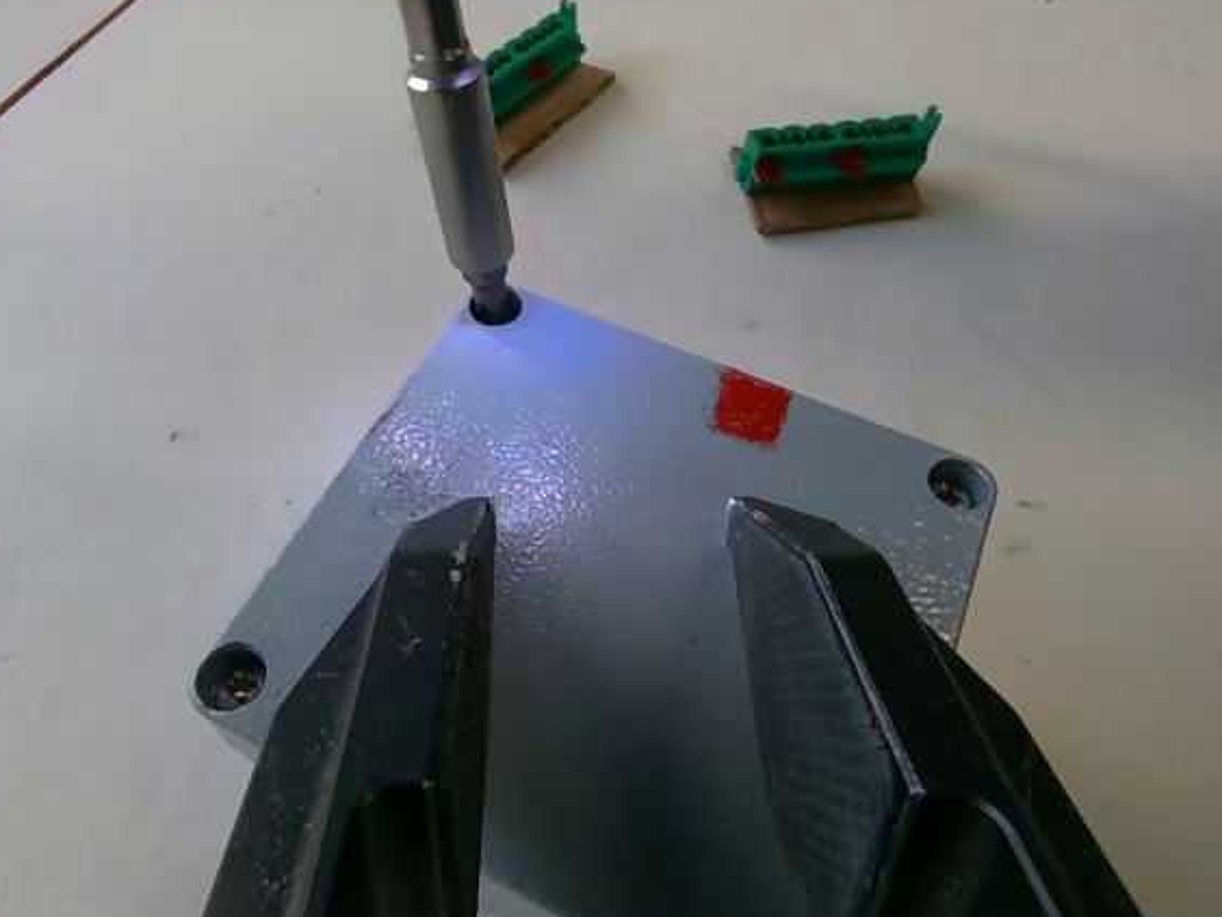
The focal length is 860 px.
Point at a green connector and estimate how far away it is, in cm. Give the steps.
Pixel: (854, 150)
Endpoints: (736, 167), (928, 142)
Size in pixels = sqrt((928 - 736)^2 + (167 - 142)^2) = 194 px
Actual size ≈ 4.6 cm
Depth = focal length * actual size / size in pixels = 860 * 4.6 / 194 = 20.4 cm
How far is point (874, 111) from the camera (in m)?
0.23
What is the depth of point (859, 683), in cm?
6.6
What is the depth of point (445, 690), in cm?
6.5
